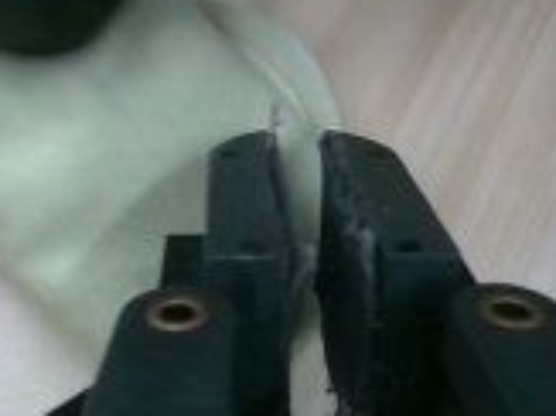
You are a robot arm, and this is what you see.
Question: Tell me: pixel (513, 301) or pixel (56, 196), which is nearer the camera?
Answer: pixel (513, 301)

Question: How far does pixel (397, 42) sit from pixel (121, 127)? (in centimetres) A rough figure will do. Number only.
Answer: 8

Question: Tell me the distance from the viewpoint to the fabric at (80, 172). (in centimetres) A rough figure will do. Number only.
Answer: 9

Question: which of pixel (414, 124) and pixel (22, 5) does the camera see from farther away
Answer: pixel (414, 124)

